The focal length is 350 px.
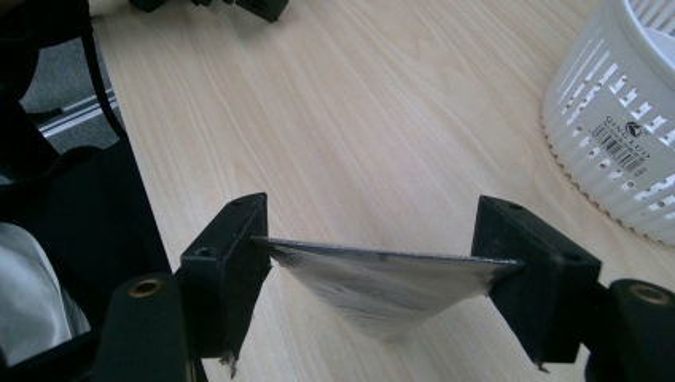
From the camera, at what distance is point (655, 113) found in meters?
0.151

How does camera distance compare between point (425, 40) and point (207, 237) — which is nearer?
point (207, 237)

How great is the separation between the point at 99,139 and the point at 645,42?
130.2 cm

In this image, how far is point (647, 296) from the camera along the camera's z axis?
0.201 ft

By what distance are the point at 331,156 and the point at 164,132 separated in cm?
13.8

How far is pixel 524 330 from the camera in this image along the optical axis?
0.078 metres

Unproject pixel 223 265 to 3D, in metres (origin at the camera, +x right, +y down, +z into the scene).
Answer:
(-0.022, 0.015, 0.068)

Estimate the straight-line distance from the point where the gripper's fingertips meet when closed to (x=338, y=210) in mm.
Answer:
123

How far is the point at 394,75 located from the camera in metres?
0.275

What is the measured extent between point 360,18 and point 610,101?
0.677 feet

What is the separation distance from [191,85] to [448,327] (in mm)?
268

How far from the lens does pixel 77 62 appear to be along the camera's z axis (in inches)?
48.15

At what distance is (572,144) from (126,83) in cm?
34.6

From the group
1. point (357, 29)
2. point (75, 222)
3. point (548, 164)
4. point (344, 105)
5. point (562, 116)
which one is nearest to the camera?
point (562, 116)

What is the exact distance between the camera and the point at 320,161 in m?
0.252

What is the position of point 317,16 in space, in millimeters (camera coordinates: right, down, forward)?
(-17, -156, 310)

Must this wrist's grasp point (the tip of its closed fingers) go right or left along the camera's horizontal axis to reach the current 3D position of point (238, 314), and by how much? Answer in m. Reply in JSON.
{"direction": "left", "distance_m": 0.031}

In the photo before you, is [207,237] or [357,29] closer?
[207,237]

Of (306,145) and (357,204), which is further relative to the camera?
(306,145)

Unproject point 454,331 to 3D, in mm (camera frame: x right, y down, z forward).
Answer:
(68, 81, 199)

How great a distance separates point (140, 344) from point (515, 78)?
0.290 metres

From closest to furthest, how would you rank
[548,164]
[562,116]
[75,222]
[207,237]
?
[207,237] → [562,116] → [548,164] → [75,222]

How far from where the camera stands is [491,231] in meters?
0.094

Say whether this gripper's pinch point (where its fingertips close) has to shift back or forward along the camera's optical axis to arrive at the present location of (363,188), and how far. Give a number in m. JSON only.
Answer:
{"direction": "forward", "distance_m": 0.127}

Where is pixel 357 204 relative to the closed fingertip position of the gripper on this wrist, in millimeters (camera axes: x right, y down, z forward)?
(5, 3, 123)

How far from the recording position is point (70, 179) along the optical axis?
0.349 metres

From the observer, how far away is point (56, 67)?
4.014 feet
